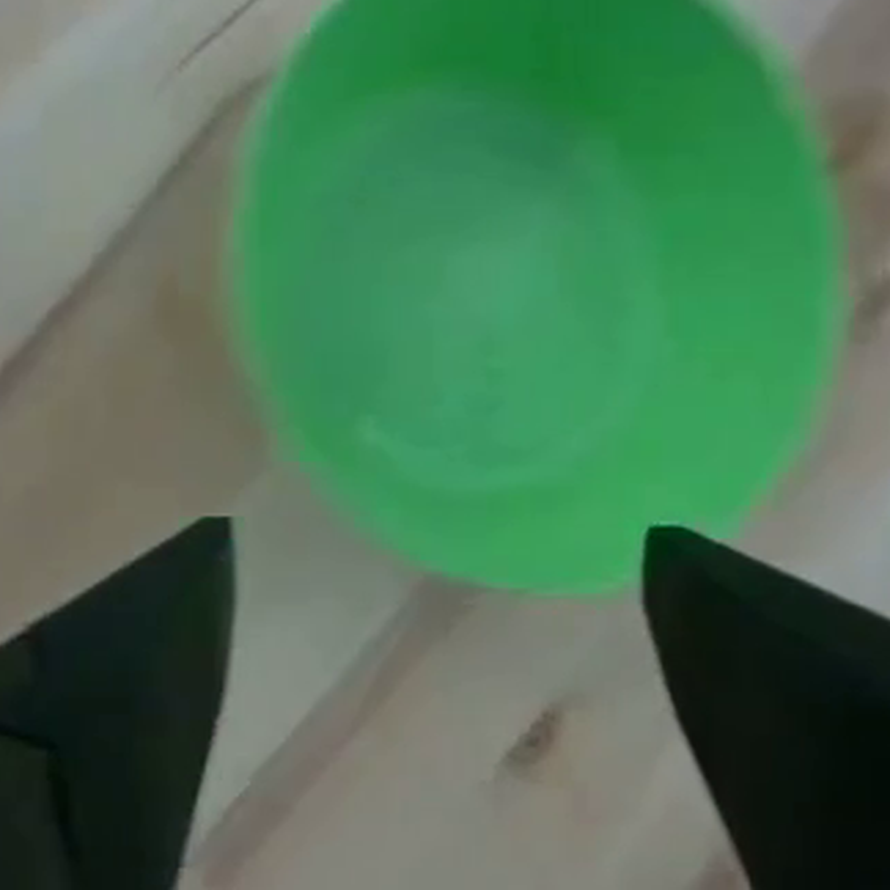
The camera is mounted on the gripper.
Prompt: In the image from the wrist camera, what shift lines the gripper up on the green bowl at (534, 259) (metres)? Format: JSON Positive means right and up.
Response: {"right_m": 0.029, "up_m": 0.017}

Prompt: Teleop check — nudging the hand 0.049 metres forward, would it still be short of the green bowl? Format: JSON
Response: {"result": true}

